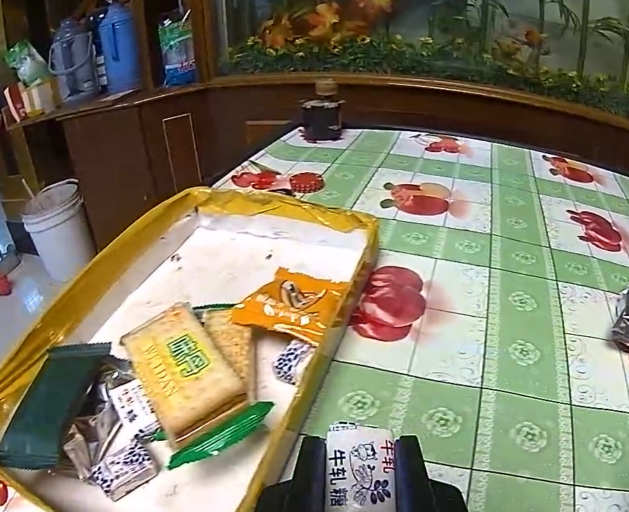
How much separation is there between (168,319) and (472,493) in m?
0.199

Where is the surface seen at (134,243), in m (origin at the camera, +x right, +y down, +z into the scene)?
(-0.149, -0.015, 0.336)

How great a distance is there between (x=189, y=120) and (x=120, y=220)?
1.668 ft

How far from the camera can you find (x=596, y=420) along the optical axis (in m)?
0.207

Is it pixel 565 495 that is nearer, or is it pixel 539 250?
pixel 565 495

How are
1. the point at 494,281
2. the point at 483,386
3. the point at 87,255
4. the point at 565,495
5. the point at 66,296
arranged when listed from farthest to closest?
1. the point at 87,255
2. the point at 494,281
3. the point at 66,296
4. the point at 483,386
5. the point at 565,495

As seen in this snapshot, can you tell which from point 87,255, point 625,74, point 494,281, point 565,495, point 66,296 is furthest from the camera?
point 87,255

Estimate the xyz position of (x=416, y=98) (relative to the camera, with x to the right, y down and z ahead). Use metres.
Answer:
(0.295, -0.491, 1.227)

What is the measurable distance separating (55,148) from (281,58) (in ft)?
4.046

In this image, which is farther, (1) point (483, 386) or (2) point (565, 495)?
(1) point (483, 386)

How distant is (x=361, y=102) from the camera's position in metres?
1.286

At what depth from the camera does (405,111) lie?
4.131 feet

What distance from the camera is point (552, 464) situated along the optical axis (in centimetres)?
18.8

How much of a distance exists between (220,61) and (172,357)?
1.426 metres

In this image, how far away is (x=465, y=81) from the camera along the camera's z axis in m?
1.200

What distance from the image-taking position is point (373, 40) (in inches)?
48.96

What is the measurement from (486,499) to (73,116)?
5.730 feet

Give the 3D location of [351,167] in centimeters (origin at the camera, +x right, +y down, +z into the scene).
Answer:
(4.5, -11.5, 54.5)

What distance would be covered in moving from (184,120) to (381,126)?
38.47 inches

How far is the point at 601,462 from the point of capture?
0.600 ft

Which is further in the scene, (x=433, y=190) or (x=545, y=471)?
(x=433, y=190)

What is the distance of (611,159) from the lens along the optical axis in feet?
3.592

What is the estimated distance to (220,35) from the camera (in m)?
1.364
